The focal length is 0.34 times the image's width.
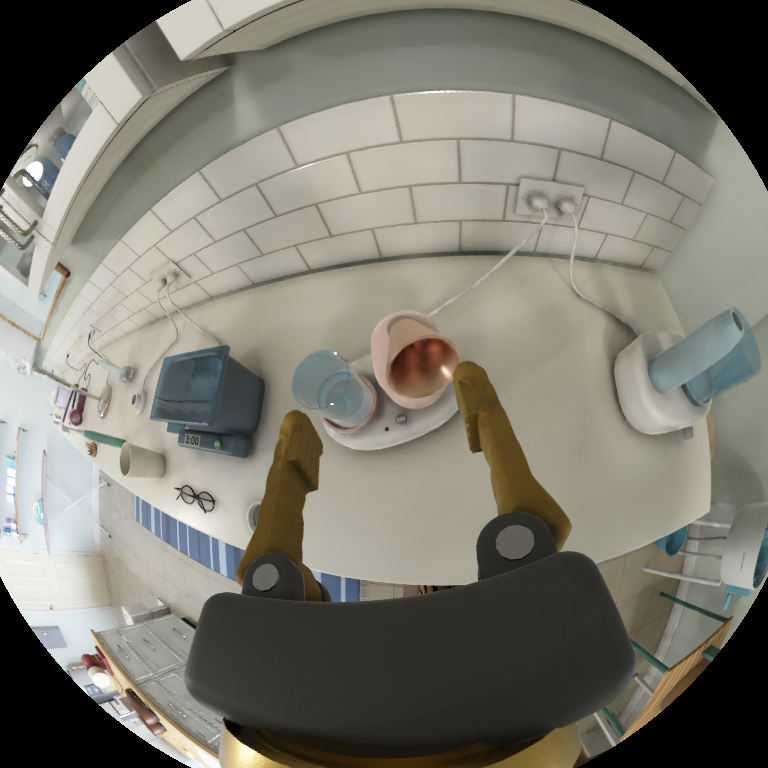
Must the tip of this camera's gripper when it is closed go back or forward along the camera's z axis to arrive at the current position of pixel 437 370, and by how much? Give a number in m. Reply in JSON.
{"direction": "forward", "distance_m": 0.038}

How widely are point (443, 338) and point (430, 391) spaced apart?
0.135ft

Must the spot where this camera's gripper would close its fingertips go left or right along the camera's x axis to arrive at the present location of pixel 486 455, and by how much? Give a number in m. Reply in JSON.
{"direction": "right", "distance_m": 0.039}

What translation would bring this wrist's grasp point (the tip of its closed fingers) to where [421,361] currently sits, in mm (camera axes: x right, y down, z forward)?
(27, -30, 48)

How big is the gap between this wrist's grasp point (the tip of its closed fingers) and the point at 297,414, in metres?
0.04

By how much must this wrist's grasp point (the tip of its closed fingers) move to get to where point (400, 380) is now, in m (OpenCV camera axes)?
(0.011, -0.017, 0.035)

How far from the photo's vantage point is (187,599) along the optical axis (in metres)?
1.02

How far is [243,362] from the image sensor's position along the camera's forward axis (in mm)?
446

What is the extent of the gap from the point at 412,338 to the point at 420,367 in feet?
0.14

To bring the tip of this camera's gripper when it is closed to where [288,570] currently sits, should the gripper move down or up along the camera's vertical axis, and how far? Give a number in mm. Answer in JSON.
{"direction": "down", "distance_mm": 35}

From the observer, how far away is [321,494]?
0.34 meters

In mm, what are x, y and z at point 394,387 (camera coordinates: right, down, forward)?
(7, 2, 160)

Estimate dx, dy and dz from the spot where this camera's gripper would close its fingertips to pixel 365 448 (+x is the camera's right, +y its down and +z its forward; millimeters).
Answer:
(-23, 67, 185)

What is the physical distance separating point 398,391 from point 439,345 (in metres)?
0.04

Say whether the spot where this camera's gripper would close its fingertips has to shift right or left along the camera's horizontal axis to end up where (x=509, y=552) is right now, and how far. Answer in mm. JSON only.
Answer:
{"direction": "right", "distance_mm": 27}

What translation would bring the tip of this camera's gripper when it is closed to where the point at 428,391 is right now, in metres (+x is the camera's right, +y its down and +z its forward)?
(0.030, -0.009, 0.035)

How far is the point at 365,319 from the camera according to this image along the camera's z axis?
0.42m

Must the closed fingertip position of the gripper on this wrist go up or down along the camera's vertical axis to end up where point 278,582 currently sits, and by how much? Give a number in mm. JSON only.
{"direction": "down", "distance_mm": 38}

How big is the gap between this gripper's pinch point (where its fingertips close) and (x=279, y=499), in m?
0.07

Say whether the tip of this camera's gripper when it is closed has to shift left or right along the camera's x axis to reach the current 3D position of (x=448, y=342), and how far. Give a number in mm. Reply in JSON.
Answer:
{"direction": "right", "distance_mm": 38}
